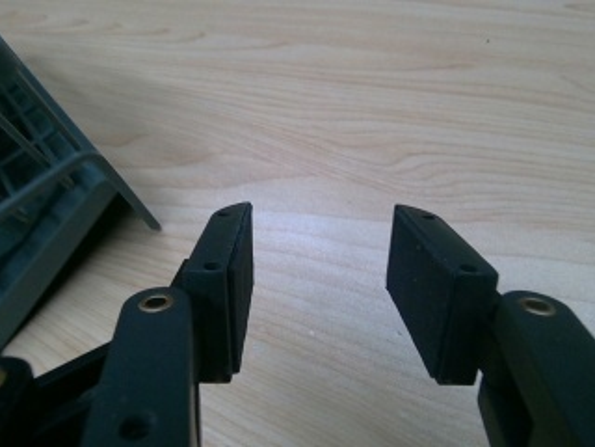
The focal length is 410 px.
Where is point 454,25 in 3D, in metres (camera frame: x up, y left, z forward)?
(0.119, -0.094, 0.243)

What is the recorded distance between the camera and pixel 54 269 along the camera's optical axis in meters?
0.170

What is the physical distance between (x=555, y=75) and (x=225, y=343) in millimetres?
220

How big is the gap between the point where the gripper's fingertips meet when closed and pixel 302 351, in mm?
60

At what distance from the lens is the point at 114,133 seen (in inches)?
9.55

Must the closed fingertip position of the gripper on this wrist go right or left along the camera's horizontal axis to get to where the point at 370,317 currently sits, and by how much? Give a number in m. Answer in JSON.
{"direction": "right", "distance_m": 0.022}

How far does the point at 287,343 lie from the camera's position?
158 millimetres

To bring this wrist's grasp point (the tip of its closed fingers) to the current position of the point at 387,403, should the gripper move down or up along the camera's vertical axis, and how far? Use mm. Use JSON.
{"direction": "down", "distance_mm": 56}

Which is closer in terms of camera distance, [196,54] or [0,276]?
[0,276]

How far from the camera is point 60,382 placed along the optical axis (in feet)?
0.203

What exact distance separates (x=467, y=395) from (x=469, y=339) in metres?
0.077

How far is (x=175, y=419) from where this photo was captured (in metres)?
0.047

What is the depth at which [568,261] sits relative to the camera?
0.157 meters

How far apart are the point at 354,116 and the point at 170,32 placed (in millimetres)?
168

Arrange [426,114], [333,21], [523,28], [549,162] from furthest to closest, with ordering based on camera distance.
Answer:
[333,21] > [523,28] > [426,114] > [549,162]

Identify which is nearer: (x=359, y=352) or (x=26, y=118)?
(x=359, y=352)

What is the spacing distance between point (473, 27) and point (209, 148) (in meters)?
0.171

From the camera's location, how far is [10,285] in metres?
0.163

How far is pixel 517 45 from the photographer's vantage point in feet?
0.738

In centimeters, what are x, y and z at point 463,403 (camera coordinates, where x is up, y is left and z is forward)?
(-6.1, -5.6, 13.8)

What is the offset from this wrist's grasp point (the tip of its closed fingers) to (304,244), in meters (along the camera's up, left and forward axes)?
(-0.003, 0.004, 0.067)

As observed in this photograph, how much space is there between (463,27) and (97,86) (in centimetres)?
23.9

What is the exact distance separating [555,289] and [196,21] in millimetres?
283

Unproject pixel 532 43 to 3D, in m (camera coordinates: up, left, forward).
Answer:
(0.099, -0.129, 0.223)

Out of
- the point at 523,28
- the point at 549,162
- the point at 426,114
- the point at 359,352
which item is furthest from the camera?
the point at 523,28

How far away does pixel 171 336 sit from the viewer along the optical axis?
61 millimetres
